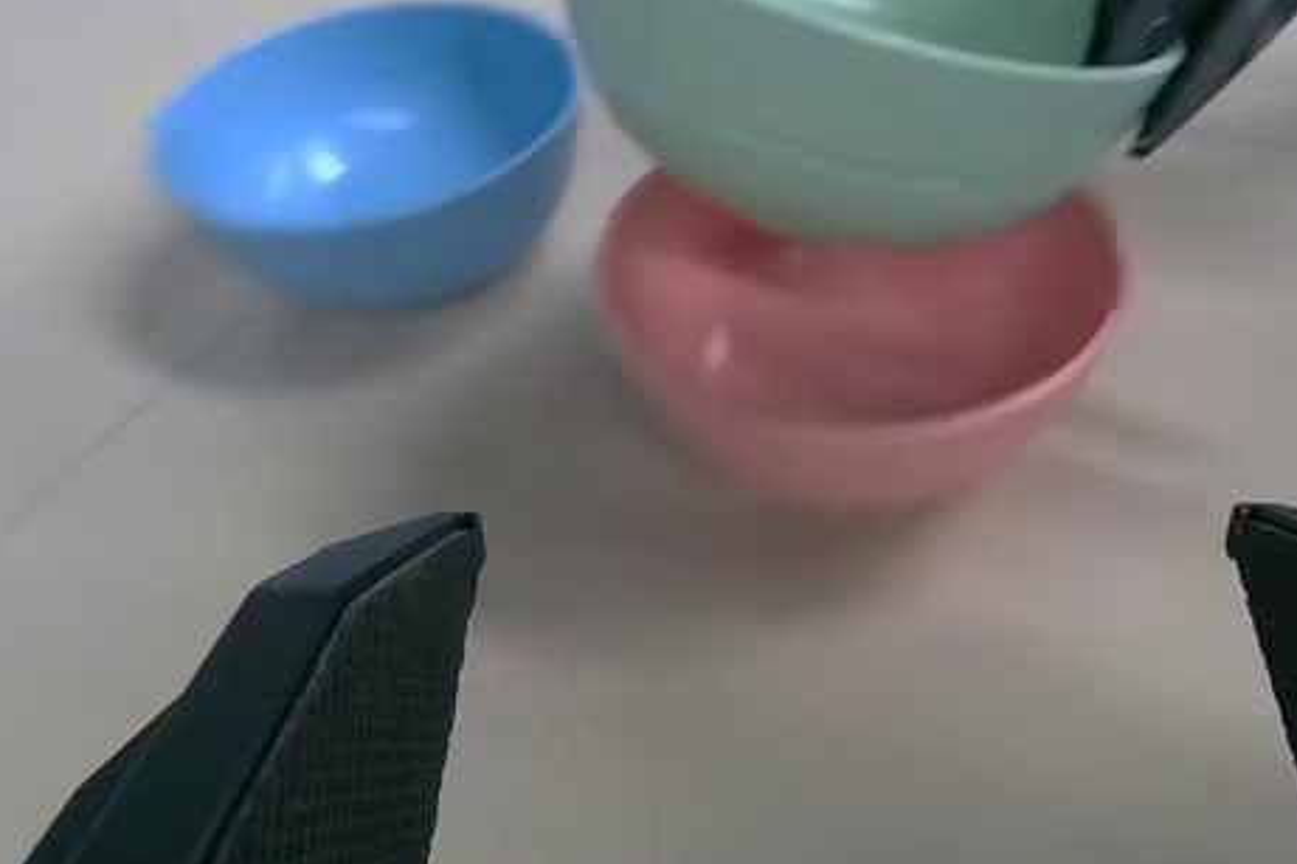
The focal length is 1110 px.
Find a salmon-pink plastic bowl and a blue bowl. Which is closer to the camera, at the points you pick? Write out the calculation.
Salmon-pink plastic bowl: at (853, 375), depth: about 30.4 cm
Blue bowl: at (372, 156), depth: about 39.5 cm
Compare the depths: 30.4 < 39.5
Answer: salmon-pink plastic bowl
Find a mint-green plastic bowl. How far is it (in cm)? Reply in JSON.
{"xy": [834, 43], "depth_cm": 19.8}
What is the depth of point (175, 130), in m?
0.349
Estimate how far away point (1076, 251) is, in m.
0.275
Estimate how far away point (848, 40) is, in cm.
19.7
